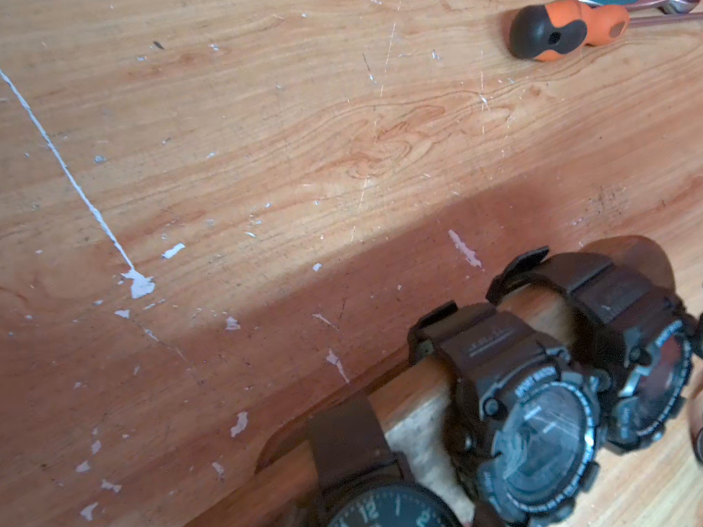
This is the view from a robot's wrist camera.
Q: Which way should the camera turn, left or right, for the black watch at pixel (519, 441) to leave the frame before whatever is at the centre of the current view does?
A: left
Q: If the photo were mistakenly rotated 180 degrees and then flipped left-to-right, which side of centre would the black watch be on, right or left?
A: right
